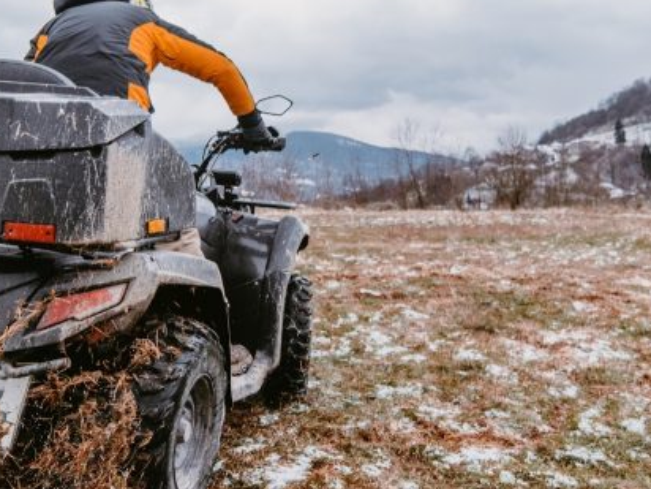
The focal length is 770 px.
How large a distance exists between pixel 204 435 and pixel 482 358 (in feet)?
9.93

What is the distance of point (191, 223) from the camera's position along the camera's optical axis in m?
3.31

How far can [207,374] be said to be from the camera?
301cm

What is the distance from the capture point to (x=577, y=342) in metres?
6.33

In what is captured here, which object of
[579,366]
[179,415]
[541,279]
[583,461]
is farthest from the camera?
[541,279]

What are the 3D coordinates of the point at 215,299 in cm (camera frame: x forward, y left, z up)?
(318, 45, -23)

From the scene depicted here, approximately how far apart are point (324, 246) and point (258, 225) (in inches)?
331

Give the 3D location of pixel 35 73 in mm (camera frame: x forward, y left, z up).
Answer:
(2658, 1013, 596)

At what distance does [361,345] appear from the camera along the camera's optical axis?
19.8ft

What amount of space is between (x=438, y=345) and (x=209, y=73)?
124 inches

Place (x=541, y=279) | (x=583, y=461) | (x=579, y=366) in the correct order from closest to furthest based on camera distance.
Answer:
(x=583, y=461) → (x=579, y=366) → (x=541, y=279)

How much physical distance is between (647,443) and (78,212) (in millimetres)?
3362

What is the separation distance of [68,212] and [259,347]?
1.82 m

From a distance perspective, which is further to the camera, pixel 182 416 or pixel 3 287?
pixel 182 416

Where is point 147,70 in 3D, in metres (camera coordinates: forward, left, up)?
(3.43, 0.80, 0.78)

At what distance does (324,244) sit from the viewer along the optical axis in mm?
12836

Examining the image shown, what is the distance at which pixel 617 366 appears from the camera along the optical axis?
5696mm

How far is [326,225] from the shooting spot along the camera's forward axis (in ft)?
55.9

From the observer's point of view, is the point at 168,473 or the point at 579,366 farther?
the point at 579,366

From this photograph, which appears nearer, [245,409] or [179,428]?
[179,428]

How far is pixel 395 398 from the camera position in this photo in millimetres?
4838

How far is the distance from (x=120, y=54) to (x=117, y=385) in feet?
4.89

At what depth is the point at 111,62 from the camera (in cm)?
326
